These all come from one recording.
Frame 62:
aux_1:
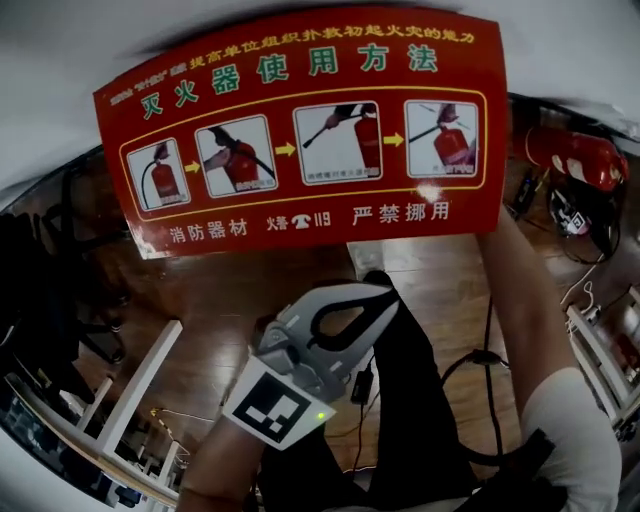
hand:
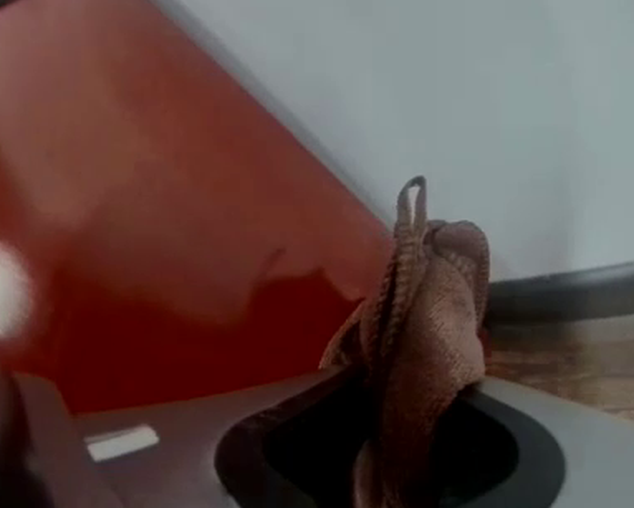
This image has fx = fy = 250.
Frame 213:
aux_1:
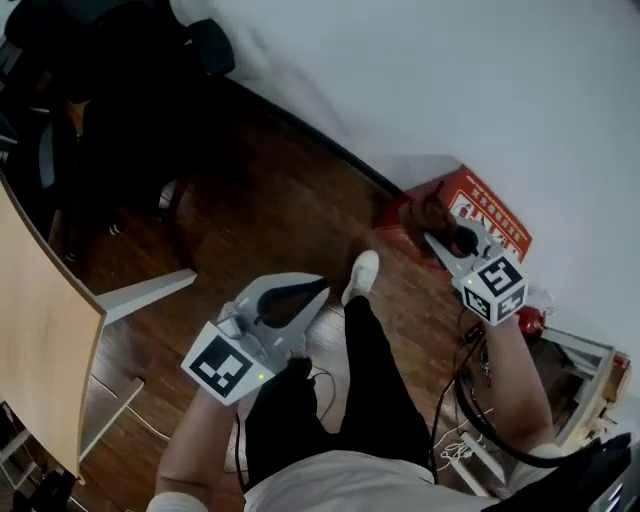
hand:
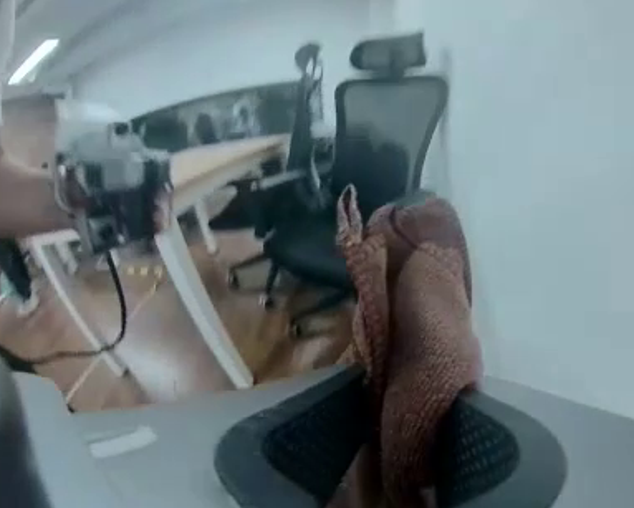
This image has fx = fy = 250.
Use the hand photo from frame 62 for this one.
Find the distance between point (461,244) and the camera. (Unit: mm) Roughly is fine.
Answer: around 95 mm
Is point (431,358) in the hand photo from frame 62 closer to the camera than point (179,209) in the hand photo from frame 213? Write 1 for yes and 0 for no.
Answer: 1
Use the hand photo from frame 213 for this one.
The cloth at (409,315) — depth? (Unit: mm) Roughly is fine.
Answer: around 87 mm
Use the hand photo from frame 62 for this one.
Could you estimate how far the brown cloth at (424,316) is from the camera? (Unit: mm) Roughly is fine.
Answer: around 88 mm
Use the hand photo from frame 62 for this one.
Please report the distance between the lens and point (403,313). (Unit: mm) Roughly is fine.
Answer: around 91 mm
